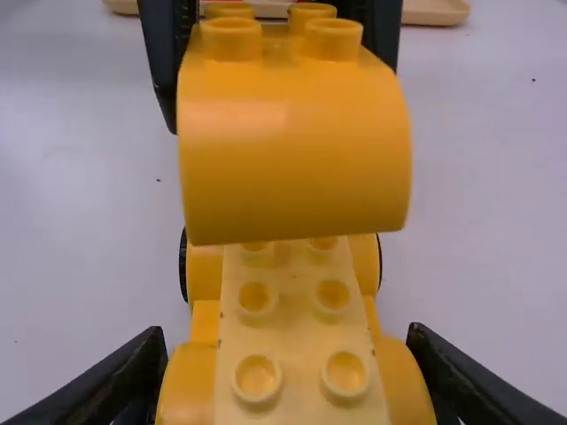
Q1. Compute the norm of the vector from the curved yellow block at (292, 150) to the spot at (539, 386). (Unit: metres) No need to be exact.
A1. About 0.11 m

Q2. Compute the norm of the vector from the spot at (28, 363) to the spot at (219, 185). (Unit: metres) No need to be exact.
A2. About 0.10 m

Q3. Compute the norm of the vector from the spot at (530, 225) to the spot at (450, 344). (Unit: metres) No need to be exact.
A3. About 0.11 m

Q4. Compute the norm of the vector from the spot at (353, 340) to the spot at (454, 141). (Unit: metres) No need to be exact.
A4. About 0.17 m

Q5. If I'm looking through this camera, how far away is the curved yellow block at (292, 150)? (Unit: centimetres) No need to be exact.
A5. About 5 cm

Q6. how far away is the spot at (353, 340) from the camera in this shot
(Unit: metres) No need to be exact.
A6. About 0.07 m

